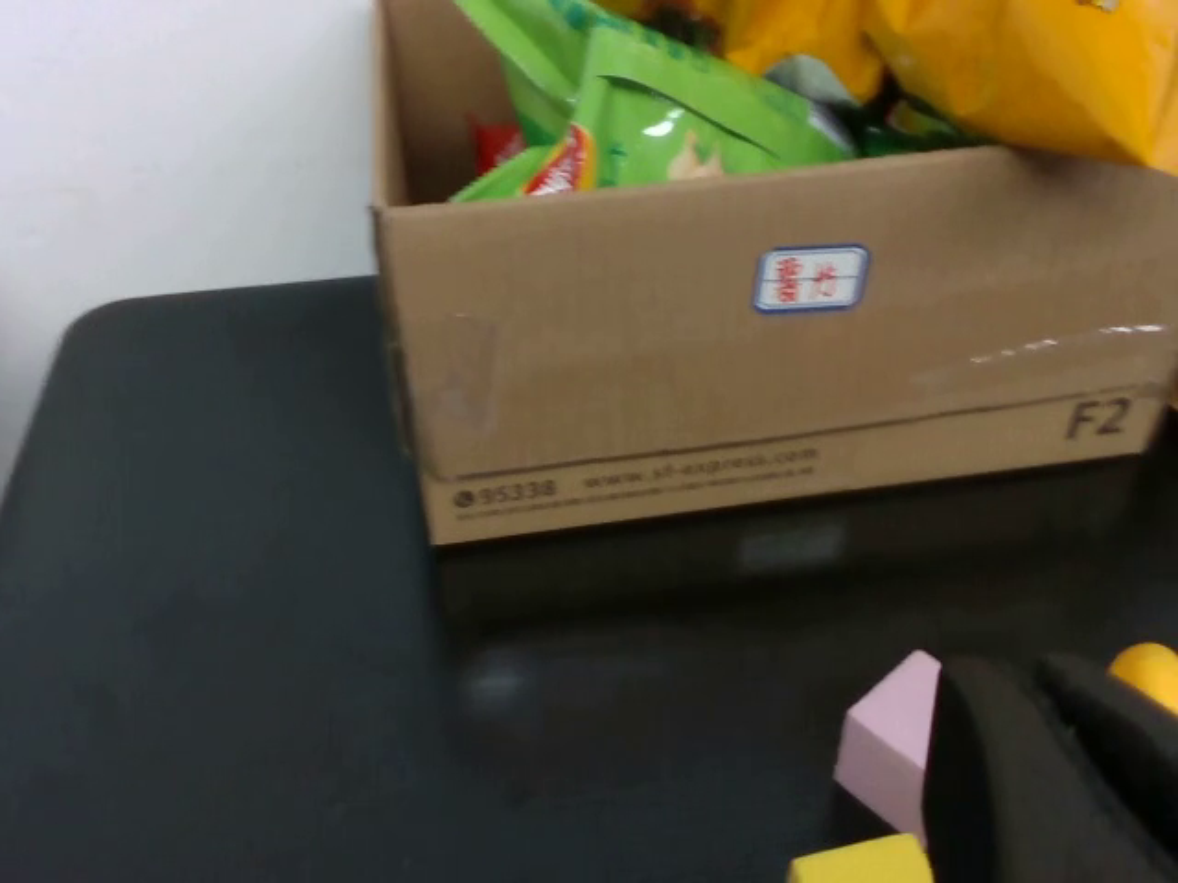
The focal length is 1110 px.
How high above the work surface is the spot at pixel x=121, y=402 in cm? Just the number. 0.0
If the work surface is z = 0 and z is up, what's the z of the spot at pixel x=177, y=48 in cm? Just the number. 13.2
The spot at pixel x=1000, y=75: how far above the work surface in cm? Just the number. 18.2
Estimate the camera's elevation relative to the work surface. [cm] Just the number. 32.0
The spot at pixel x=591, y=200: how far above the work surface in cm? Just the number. 15.7
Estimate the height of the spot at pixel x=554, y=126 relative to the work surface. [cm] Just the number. 15.4
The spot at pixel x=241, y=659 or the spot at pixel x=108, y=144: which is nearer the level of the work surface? spot at pixel x=241, y=659
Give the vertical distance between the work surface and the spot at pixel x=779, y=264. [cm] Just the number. 12.5
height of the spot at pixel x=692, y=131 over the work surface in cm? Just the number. 16.2
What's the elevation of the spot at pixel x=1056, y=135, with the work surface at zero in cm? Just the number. 16.9
